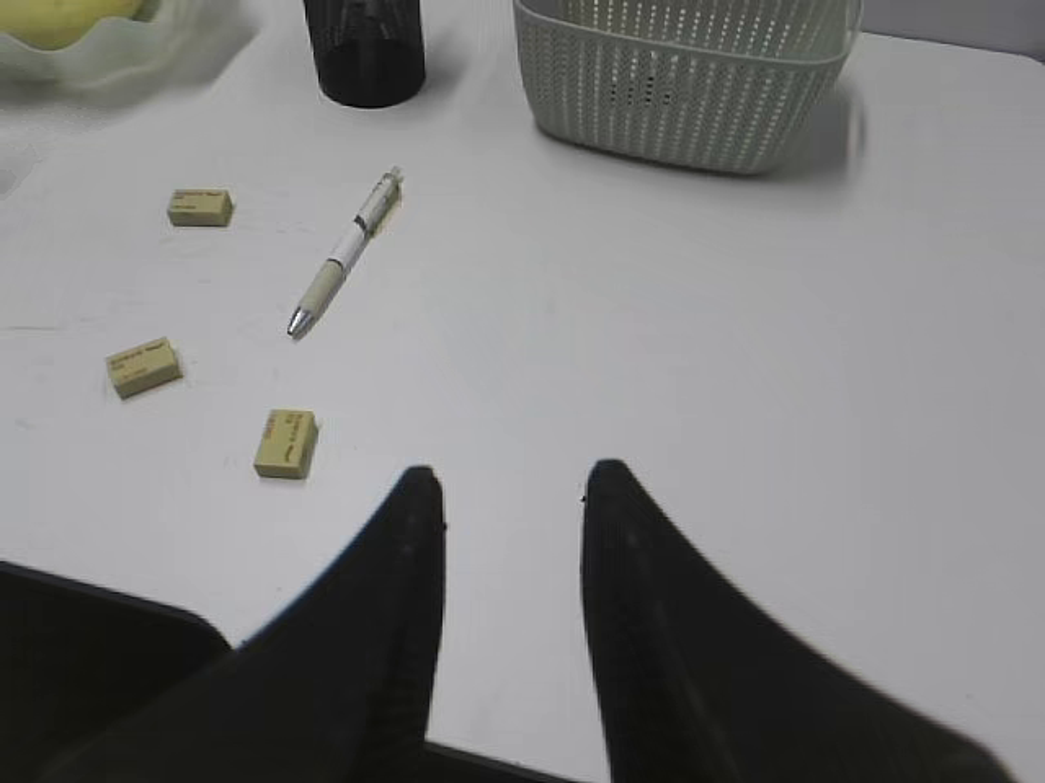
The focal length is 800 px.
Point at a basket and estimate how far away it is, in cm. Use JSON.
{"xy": [676, 82], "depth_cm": 45.4}
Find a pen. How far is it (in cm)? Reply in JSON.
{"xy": [371, 219], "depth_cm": 46.2}
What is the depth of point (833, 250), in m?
0.464
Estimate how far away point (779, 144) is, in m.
0.475
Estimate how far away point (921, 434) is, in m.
0.387
